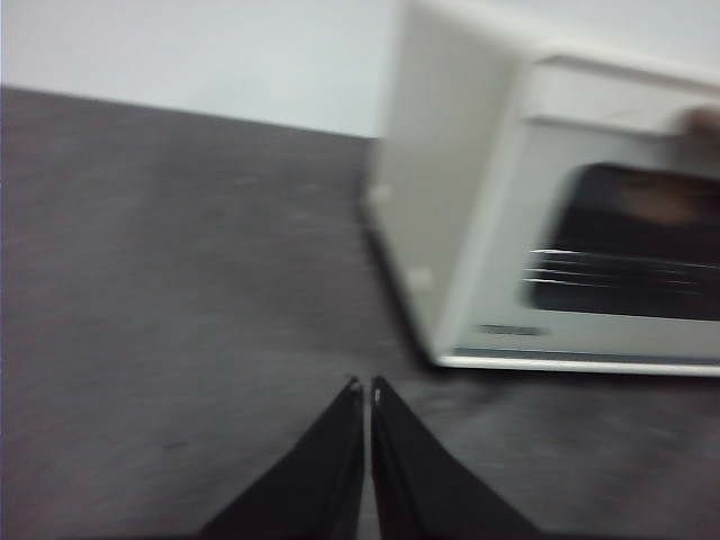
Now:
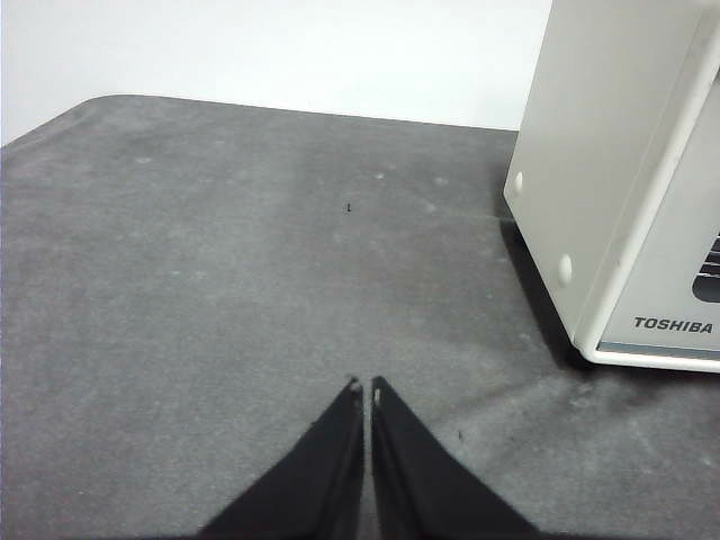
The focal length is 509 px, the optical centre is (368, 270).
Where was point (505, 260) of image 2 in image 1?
[370, 268]
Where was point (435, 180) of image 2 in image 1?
[302, 187]
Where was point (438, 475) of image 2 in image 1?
on the gripper
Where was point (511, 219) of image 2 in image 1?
[376, 227]
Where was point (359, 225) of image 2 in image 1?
[224, 233]
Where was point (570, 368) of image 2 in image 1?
[427, 370]
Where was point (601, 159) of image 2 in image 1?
[450, 181]
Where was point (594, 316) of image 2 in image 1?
[446, 323]
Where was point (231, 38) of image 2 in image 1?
[75, 24]
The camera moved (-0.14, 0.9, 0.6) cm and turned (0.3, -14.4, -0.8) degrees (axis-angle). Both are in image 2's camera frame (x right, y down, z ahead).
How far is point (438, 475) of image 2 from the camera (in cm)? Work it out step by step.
In image 1: it moves with the camera, so can't triangulate
Depth by eye ≈ 7.8 cm
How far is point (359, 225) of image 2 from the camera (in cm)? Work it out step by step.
In image 1: (224, 233)
Lens distortion: small
With the camera's turn undone = (224, 233) rotated by (-0.3, 14.4, 0.8) degrees = (356, 236)
Parallax in y = 236 - 225 = 11 px
Pixels from centre = 236 - 270 = -34 px
Depth = (focal length * move down - pixels from centre * move ahead) / parallax = (509 * 0.9 - (-34) * 0.6) / 11 = (458.1 - (-20.4)) / 11 = 478.5 / 11 = 43.5 cm
